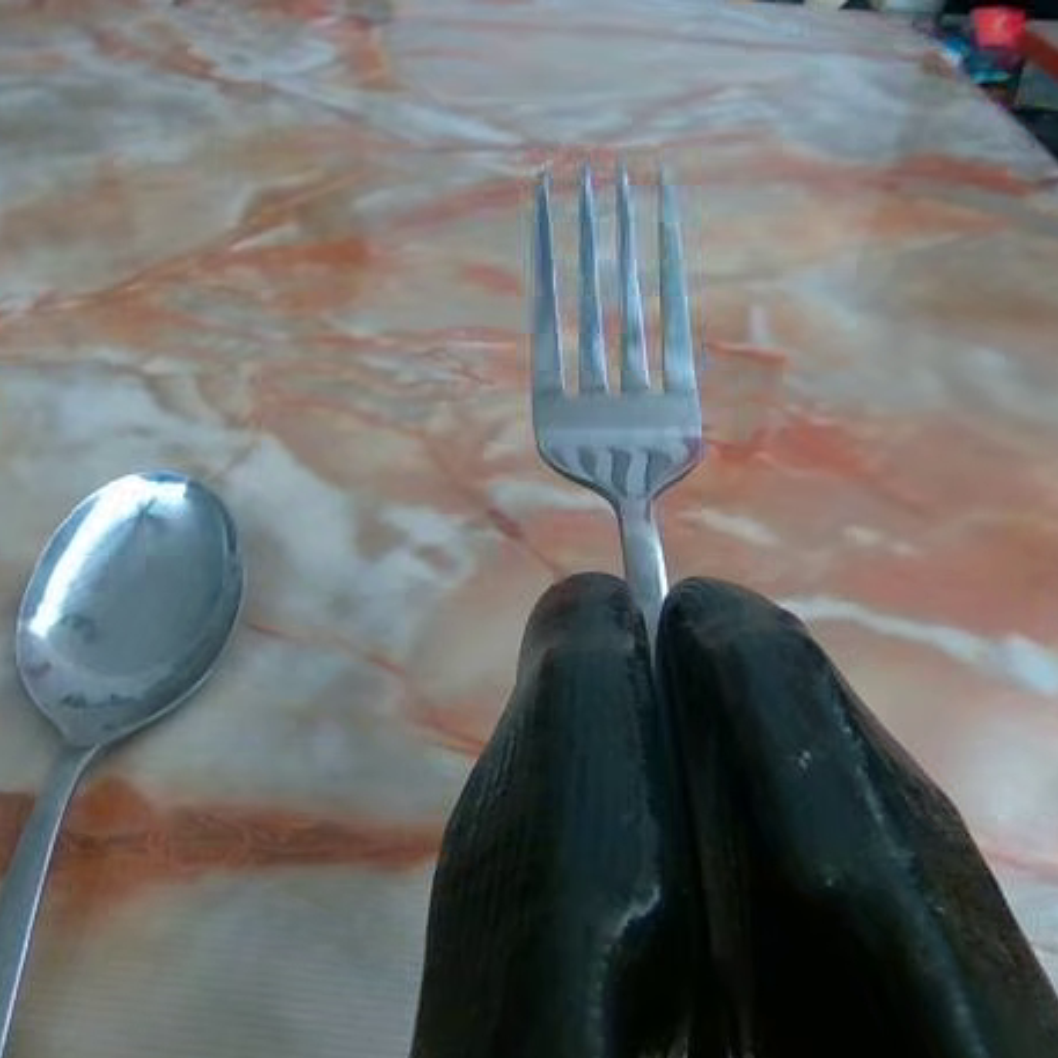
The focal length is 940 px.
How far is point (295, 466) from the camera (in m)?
0.226
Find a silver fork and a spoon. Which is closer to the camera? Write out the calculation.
Silver fork: pixel (633, 441), depth ≈ 13.0 cm
Spoon: pixel (128, 607), depth ≈ 16.8 cm
Compare the depths: 13.0 < 16.8
Closer: silver fork
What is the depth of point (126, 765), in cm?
15.9
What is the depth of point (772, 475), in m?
0.238
